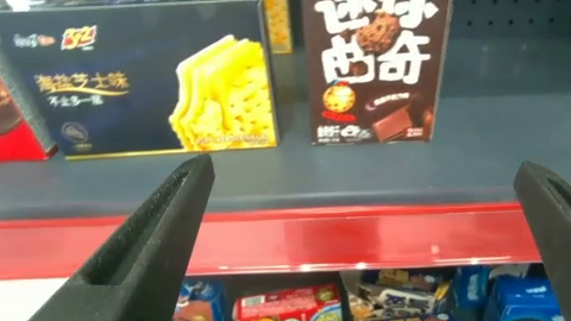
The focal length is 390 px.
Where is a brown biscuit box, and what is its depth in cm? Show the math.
Pixel: (376, 16)
Edges: (308, 60), (443, 60)
Size in the image = 443 - 308 = 135 px
Physical size ≈ 8.8 cm
Distance = focal length * physical size / size in the image = 390 * 8.8 / 135 = 25.4 cm
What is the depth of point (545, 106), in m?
0.343
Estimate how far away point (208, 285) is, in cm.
59.8
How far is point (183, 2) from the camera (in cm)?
22.9
